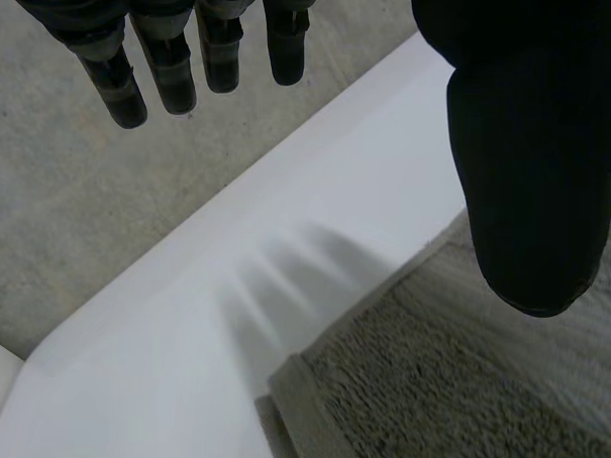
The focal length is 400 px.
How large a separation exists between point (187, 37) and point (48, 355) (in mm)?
408

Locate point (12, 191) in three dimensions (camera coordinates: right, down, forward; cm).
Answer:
(-34.2, -4.4, 45.5)

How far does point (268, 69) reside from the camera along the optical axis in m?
0.533

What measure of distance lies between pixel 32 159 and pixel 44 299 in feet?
0.573

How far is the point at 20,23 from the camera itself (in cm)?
42.2

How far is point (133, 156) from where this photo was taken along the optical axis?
495mm

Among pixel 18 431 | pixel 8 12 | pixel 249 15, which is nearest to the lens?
pixel 18 431

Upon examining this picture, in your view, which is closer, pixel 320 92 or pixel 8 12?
pixel 8 12

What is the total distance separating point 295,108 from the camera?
0.561 m

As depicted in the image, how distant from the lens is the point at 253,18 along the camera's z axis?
0.511m

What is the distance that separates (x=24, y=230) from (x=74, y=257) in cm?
6.3

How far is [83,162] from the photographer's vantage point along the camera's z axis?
0.476 meters

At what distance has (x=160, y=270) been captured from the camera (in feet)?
1.428

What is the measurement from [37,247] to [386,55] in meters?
0.544

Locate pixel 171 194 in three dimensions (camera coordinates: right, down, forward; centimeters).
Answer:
(-17.8, -4.6, 52.3)

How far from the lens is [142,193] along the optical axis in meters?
0.510

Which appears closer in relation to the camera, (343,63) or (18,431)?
(18,431)

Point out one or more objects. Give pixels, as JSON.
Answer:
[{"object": "towel", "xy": [442, 401]}]
